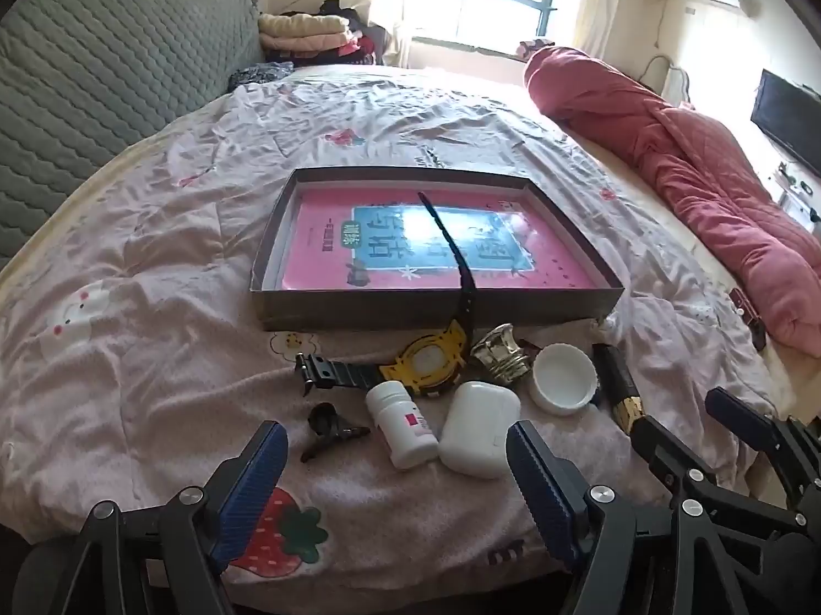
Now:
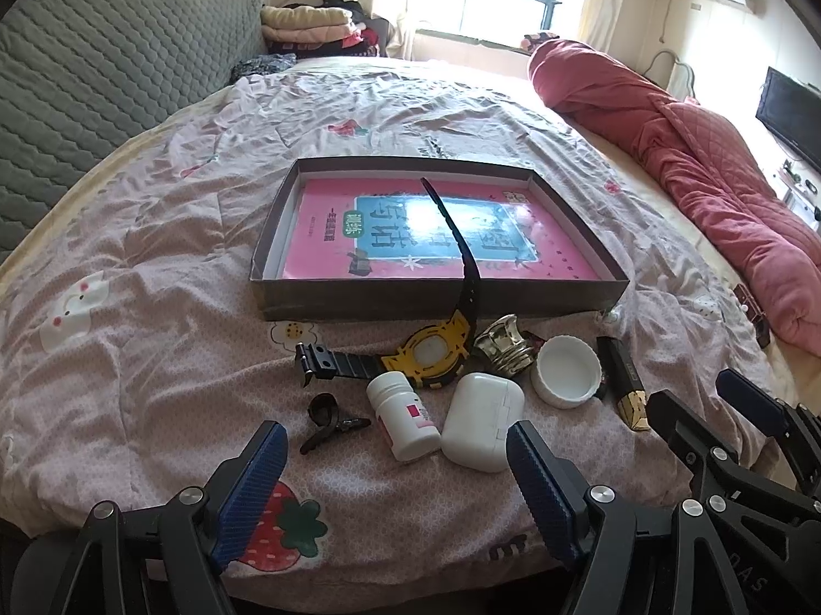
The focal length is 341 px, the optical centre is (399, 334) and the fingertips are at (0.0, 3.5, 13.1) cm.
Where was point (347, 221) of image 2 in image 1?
[344, 231]
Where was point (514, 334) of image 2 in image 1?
[510, 343]
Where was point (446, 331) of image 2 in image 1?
[444, 340]
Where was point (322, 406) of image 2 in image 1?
[322, 415]
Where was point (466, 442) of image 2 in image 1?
[463, 450]
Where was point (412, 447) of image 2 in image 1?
[411, 455]
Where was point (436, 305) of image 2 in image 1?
[434, 314]
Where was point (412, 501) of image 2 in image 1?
[411, 508]
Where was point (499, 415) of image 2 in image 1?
[495, 423]
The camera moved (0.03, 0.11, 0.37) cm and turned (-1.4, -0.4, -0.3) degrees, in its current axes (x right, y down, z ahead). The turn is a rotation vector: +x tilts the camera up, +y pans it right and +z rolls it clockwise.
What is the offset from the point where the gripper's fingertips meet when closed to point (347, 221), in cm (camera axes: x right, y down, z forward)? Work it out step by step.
Match in image 1: (344, 231)
Lens distortion: small
Corrected for the turn = (344, 231) rotated by (1.4, 0.4, 0.3) degrees = (347, 222)
Parallax in y = 222 - 221 = 1 px, too small to triangulate
Depth by eye ~ 31.5 cm
Right of the camera ~ -5.1 cm
Down from the camera ~ -11.0 cm
Offset = (right, down, depth) - fingertips = (-5.1, -11.0, 31.5) - (0.0, 3.5, 13.1) = (-5.1, -14.5, 18.4) cm
Would the fingertips close on that exact spot? no
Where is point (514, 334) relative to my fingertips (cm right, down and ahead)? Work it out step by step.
Match in image 1: (510, 343)
Lens distortion: small
Corrected for the turn = (510, 343) rotated by (1.4, 0.4, 0.3) degrees = (513, 335)
Parallax in x = 513 - 514 = -1 px, too small to triangulate
Depth by eye ~ 21.5 cm
Right of the camera ~ 7.5 cm
Down from the camera ~ 0.0 cm
Offset = (right, down, depth) - fingertips = (7.5, 0.0, 21.5) - (0.0, 3.5, 13.1) = (7.5, -3.5, 8.4) cm
Would the fingertips close on that exact spot? no
